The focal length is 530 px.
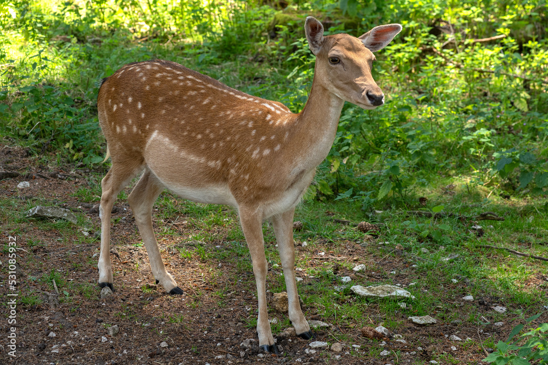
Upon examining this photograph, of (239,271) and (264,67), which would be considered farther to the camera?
(264,67)

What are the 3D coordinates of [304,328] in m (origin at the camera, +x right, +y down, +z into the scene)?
(0.23, 1.13, 4.12)

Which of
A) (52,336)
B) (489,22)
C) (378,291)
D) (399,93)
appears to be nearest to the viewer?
(52,336)

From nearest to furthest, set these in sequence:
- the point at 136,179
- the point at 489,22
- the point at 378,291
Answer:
the point at 378,291
the point at 136,179
the point at 489,22

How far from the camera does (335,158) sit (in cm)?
623

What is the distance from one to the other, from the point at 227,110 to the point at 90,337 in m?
2.02

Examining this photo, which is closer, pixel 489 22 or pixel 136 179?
pixel 136 179

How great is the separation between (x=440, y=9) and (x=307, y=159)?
622 cm

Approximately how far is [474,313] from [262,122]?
233 centimetres

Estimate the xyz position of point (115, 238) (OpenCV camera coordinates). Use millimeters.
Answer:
(-1569, 558, 5277)

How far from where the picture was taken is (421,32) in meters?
9.16

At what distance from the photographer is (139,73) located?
4672 millimetres

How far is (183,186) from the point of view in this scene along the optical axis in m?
4.36

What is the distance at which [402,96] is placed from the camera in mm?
7992

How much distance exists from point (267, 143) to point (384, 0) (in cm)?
563

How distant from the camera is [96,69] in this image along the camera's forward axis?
7.76 meters

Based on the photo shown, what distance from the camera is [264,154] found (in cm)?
401

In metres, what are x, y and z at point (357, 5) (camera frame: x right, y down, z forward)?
(1.33, -2.84, 8.54)

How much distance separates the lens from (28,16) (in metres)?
8.93

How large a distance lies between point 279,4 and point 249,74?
288 cm

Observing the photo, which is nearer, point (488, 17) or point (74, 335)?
point (74, 335)

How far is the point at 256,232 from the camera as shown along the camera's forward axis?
3.99 metres

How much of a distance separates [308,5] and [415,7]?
1.88 metres
